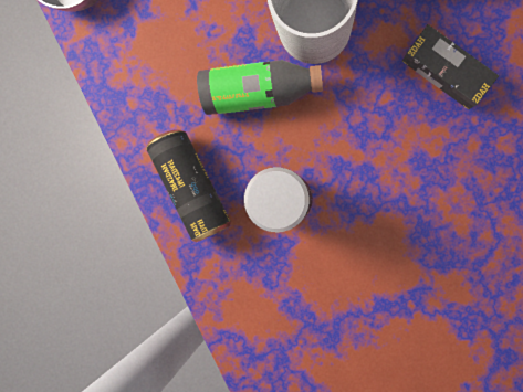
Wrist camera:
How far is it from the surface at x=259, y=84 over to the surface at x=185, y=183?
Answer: Approximately 15 centimeters
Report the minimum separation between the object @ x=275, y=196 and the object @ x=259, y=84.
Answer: Approximately 8 centimeters
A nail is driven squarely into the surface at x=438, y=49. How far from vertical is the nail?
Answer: Approximately 0°
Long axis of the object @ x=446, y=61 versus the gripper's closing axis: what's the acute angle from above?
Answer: Approximately 34°
